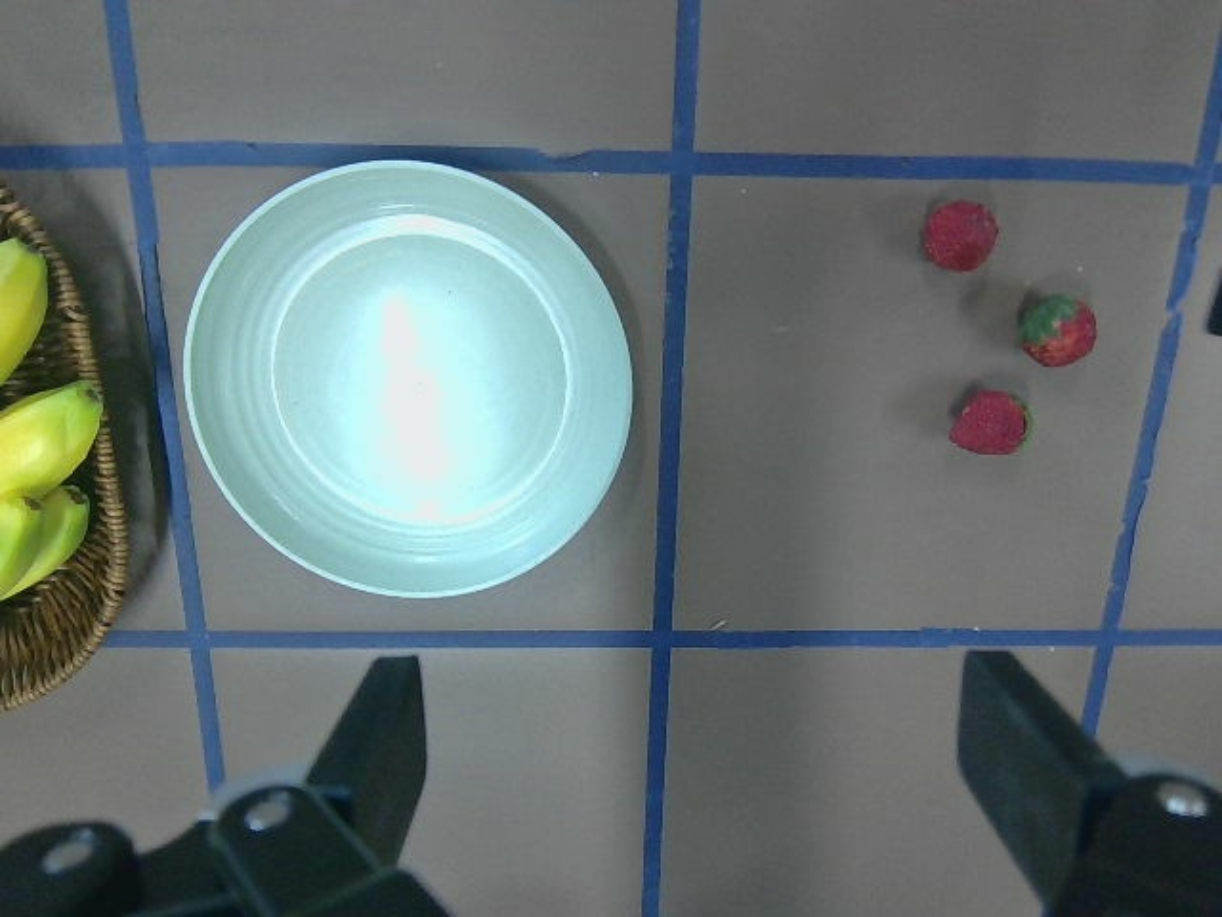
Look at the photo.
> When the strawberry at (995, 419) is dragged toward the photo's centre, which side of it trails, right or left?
right
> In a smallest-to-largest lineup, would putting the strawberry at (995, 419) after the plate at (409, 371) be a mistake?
yes
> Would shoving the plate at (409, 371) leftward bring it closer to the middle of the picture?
no
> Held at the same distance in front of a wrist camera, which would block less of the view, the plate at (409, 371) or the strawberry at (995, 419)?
the strawberry
